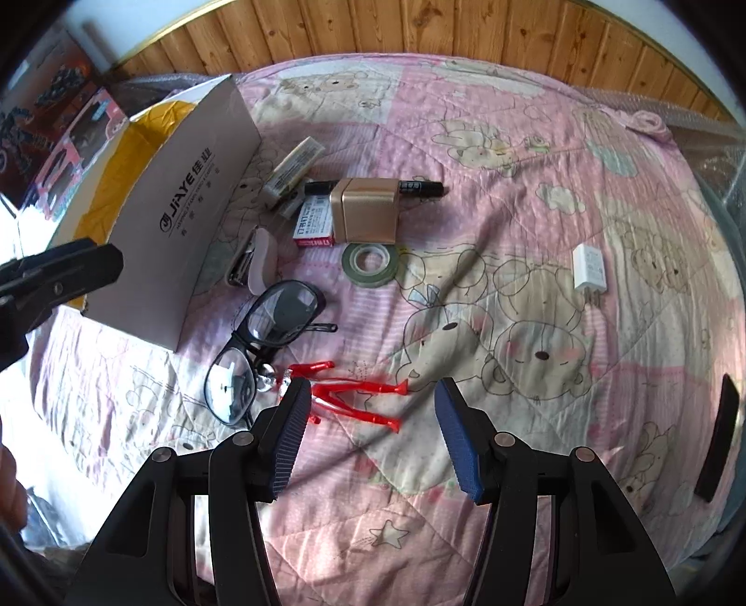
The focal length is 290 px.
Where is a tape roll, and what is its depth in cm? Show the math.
Location: (370, 261)
Edge pixels: (342, 264), (397, 266)
Apparent span = √((397 − 342)² + (266 − 264)²) = 55 px
Actual span ≈ 4.7 cm
Depth = focal length × actual span ÷ apparent span = 290 × 4.7 ÷ 55 = 24.8 cm
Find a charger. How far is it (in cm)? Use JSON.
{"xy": [590, 269], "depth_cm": 20.5}
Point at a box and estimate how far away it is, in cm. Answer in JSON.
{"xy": [186, 196], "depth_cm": 22.7}
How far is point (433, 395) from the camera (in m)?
0.21
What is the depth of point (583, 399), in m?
0.19
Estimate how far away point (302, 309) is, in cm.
23.6
